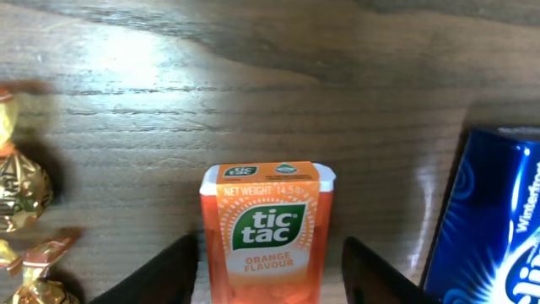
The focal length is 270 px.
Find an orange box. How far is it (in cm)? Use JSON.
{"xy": [267, 199], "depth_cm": 7.3}
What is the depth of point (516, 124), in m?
0.096
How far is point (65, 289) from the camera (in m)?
0.097
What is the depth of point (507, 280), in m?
0.080
